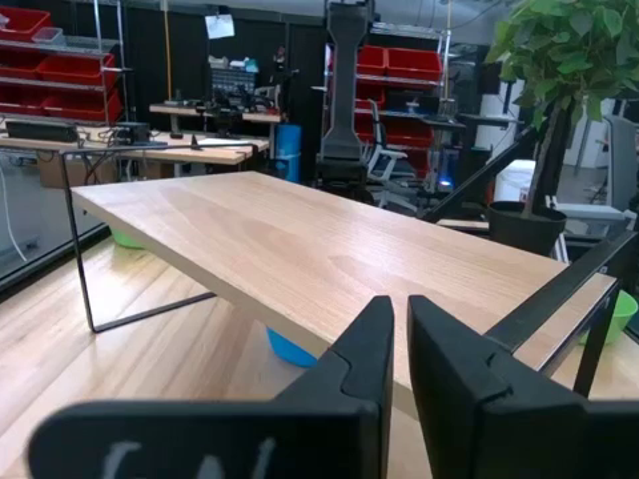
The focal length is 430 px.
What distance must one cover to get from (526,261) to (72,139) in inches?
82.06

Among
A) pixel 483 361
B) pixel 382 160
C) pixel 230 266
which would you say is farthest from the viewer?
pixel 382 160

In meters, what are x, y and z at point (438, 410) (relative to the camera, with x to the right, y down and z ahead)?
(0.022, 0.032, 0.078)

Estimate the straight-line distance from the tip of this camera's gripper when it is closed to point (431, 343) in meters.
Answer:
0.028

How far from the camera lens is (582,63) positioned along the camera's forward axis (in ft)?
1.634

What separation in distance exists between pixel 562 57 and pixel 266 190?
40.5 centimetres

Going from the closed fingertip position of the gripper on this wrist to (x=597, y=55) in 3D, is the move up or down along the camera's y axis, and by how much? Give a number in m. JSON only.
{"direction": "up", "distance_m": 0.247}

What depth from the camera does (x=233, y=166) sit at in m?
1.837

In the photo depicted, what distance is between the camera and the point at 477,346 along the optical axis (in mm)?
74

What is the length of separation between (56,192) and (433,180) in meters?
2.965

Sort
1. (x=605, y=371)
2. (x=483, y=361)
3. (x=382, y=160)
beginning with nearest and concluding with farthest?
(x=483, y=361) < (x=605, y=371) < (x=382, y=160)

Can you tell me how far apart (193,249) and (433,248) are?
16.1 centimetres

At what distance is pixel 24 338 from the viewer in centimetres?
45.6

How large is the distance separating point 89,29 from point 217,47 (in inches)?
41.57

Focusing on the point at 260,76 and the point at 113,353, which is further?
the point at 260,76

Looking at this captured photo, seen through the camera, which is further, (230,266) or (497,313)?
(230,266)

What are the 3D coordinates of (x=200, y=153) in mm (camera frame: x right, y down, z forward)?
(-488, -356, 1848)

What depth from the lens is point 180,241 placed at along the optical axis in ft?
0.938

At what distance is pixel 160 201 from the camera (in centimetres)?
37.1

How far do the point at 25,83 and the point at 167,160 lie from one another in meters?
2.809

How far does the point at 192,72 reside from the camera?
3.742m

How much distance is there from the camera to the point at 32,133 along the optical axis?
75.36 inches

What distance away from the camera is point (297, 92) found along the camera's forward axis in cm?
367.4

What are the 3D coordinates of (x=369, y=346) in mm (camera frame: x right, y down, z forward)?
(9, 19, 76)

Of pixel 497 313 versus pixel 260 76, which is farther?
pixel 260 76

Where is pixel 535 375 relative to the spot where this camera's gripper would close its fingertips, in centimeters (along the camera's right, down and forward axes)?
(1.2, 0.1, -4.5)

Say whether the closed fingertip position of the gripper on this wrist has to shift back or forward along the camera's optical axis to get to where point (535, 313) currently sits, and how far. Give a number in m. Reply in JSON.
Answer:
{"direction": "forward", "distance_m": 0.097}
